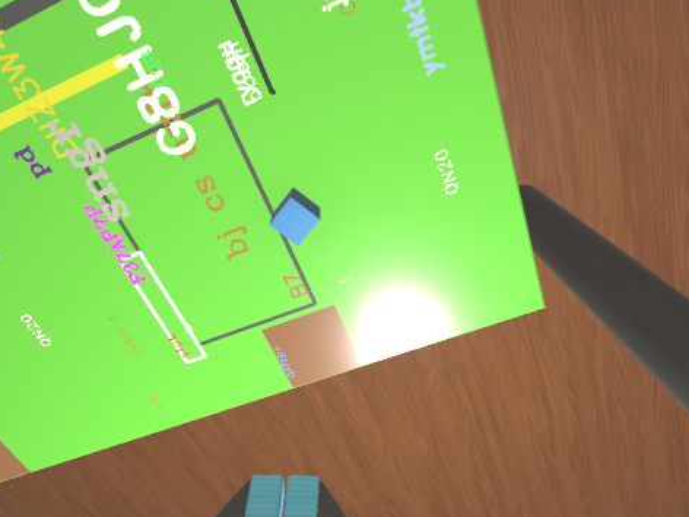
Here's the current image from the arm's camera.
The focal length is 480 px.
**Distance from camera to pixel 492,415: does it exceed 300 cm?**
No.

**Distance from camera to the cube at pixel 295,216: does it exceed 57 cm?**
No.

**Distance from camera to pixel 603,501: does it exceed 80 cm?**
Yes.

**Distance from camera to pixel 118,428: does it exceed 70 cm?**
No.

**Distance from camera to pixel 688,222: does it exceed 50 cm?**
Yes.

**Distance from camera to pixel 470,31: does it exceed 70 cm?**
No.

